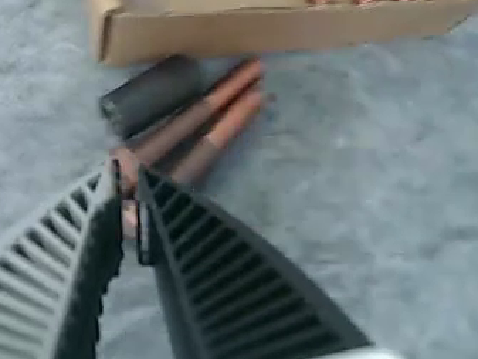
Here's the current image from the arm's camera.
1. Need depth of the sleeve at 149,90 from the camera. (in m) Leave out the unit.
0.227
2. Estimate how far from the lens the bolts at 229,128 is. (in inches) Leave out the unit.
9.0
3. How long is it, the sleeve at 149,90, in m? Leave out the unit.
0.040
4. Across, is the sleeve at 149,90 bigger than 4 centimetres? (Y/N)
N.
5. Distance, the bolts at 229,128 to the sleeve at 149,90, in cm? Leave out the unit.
3.1
